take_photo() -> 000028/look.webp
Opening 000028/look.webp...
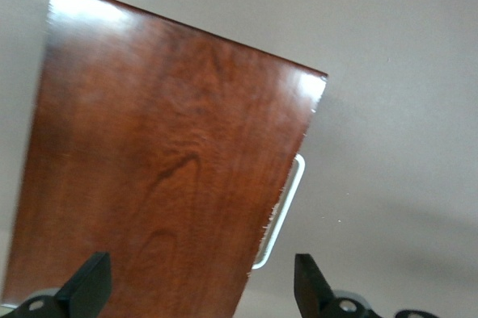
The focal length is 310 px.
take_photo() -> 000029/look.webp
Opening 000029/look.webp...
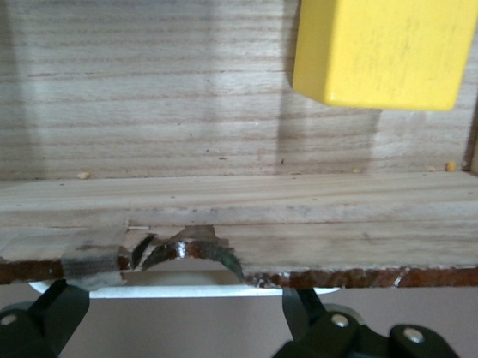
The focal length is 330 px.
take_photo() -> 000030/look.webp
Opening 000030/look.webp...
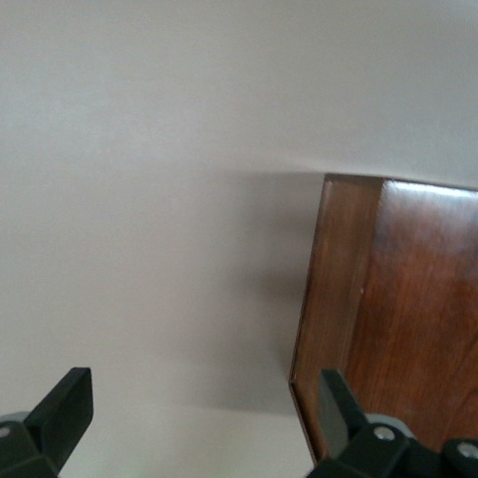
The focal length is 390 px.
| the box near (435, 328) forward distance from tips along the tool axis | 0.23 m |
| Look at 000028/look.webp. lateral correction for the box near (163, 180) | left 0.05 m |
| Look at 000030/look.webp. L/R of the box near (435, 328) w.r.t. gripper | right |
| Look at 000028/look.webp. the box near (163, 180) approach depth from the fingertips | 0.15 m |
